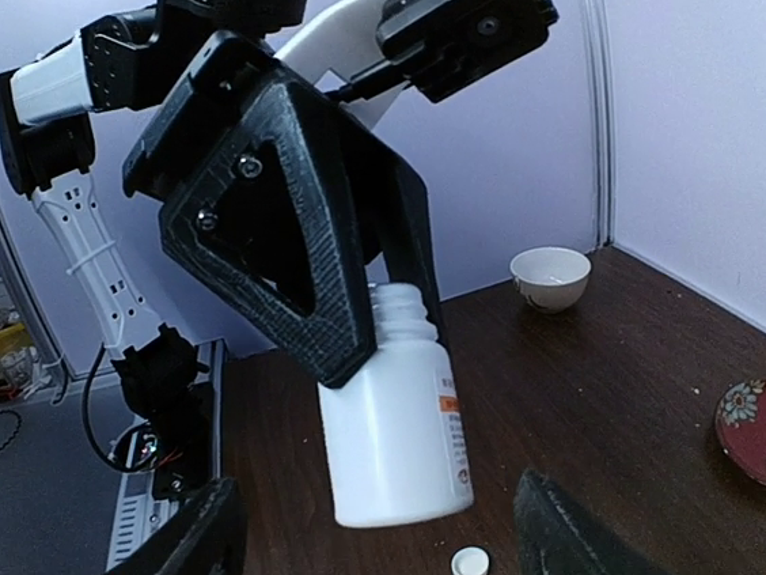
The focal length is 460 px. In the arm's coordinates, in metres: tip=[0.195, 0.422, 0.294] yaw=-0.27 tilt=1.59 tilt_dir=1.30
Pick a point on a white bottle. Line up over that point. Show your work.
White bottle: pixel (398, 464)
Spot straight below the gripper: (380, 504)
Error right in the picture ≈ 0.006 m
Error up in the picture ≈ 0.002 m
Picture right, in the arm's axes = (cos(yaw), sin(yaw)) = (cos(-0.27), sin(-0.27)) = (0.964, -0.267)
Picture up, in the arm's axes = (-sin(yaw), cos(yaw)) = (0.267, 0.964)
Move = error right · picture right + error up · picture up = 0.006 · (0.964, -0.267) + 0.002 · (0.267, 0.964) = (0.006, 0.000) m
New position = tip + move = (0.195, 0.422) + (0.006, 0.000) = (0.201, 0.422) m
Length of the move = √(0.006² + 0.000²) = 0.006 m
Lined up to begin with (within 0.02 m)? 0.006 < 0.02, so yes
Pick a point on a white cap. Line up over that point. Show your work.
White cap: pixel (470, 563)
Spot straight below the gripper: (380, 504)
Error right in the picture ≈ 0.033 m
Error up in the picture ≈ 0.132 m, ignoring height (the point only appears below the landing spot because of the viewpoint)
Picture right, in the arm's axes = (cos(yaw), sin(yaw)) = (cos(-0.27), sin(-0.27)) = (0.964, -0.267)
Picture up, in the arm's axes = (-sin(yaw), cos(yaw)) = (0.267, 0.964)
Move = error right · picture right + error up · picture up = 0.033 · (0.964, -0.267) + 0.132 · (0.267, 0.964) = (0.067, 0.118) m
New position = tip + move = (0.195, 0.422) + (0.067, 0.118) = (0.262, 0.540) m
Length of the move = √(0.067² + 0.118²) = 0.136 m
Lined up to begin with (within 0.02 m)? 0.136 ≥ 0.02, so no
